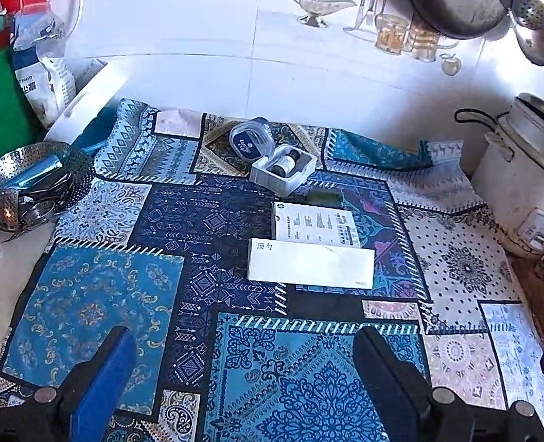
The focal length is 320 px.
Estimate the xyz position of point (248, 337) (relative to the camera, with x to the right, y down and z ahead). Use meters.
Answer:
(-0.024, 0.123, 0.319)

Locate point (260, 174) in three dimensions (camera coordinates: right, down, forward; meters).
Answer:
(-0.018, -0.075, 0.504)

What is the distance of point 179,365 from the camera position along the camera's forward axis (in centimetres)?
28.1

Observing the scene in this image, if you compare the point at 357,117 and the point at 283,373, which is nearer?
the point at 283,373

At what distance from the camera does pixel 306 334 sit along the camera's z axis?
331 mm

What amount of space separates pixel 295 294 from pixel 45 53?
507 mm

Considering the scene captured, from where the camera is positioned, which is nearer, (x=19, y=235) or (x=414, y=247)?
(x=19, y=235)

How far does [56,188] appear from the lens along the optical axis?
365 millimetres

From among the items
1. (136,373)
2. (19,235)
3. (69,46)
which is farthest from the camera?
(69,46)

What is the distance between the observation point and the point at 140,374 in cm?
26.5

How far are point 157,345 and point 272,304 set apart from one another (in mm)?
136

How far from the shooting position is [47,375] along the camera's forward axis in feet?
0.776

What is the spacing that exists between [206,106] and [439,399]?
0.600 meters

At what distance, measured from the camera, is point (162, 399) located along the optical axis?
0.252 meters

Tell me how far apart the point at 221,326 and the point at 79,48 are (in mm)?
573

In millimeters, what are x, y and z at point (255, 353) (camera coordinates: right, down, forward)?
(-16, 136, 306)

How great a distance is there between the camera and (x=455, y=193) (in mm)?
541

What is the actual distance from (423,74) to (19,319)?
75.3cm

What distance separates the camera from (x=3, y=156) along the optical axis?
1.179ft

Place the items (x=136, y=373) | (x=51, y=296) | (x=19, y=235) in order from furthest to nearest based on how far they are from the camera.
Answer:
(x=19, y=235)
(x=51, y=296)
(x=136, y=373)

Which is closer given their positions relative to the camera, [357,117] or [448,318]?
[448,318]

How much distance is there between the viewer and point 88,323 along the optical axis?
0.959 ft

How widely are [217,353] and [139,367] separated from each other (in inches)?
3.24
